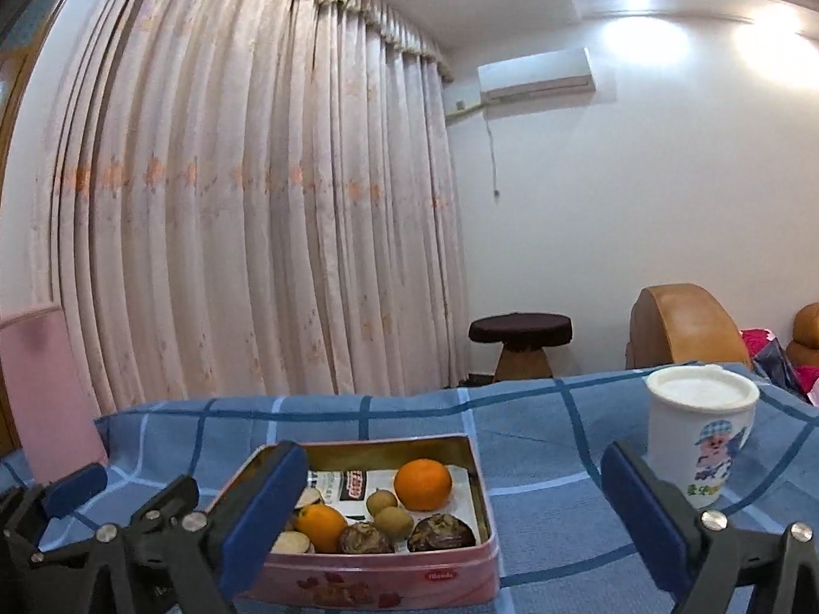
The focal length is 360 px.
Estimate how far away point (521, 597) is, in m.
0.177
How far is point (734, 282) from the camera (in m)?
1.832
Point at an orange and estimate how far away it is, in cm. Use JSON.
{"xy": [421, 483], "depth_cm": 26.7}
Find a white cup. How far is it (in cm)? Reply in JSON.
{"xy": [700, 406], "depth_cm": 20.3}
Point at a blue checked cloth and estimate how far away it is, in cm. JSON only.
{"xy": [579, 608], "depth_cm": 16.0}
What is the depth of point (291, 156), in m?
1.212
